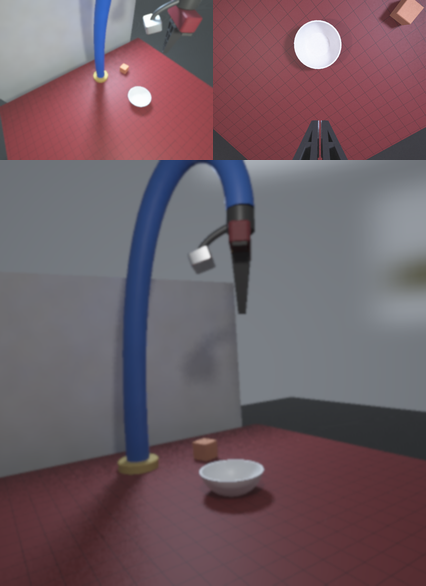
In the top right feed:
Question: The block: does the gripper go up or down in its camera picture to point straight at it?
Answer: up

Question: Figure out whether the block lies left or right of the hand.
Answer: right

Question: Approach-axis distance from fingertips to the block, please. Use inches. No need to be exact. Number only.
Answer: 11

